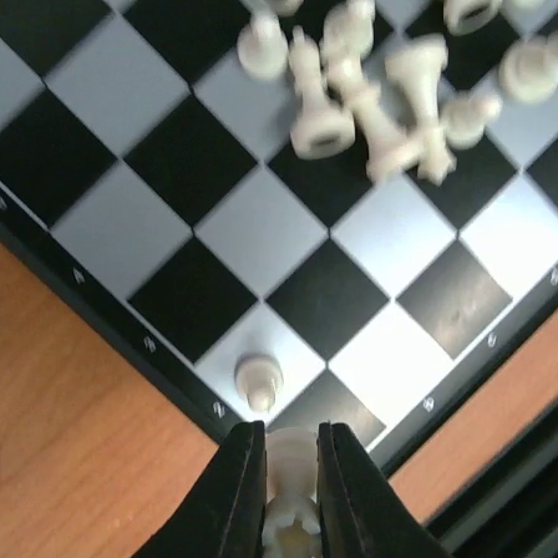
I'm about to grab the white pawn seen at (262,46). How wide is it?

1.6 cm

